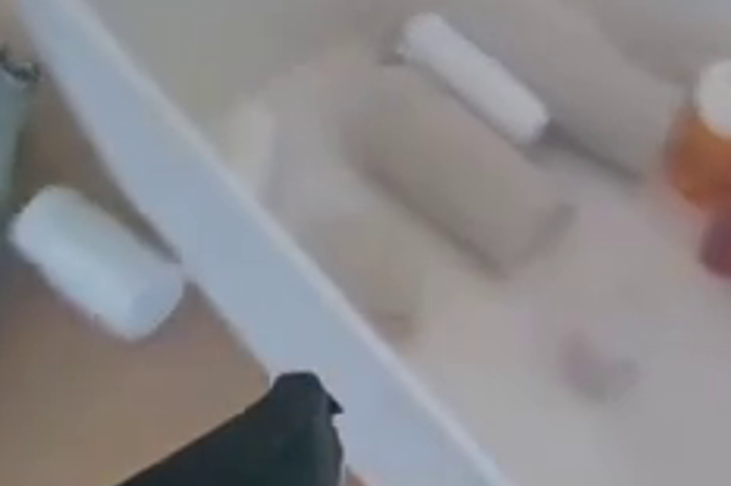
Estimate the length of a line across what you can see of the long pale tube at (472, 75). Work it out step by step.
Physical span ≈ 8.7 cm
Endpoints: (407, 26), (545, 129)
Span in the image = √((545 − 407)² + (129 − 26)²) = 172 px
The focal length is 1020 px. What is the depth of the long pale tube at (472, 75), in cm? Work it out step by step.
Distance from the camera = focal length × physical span / span in the image = 1020 × 8.7 / 172 = 51.6 cm
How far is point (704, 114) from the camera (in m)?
0.47
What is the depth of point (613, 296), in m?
0.49
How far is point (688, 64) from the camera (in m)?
0.55
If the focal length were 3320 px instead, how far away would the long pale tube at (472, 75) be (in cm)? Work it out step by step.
Distance from the camera = focal length × physical span / span in the image = 3320 × 8.7 / 172 = 167.9 cm
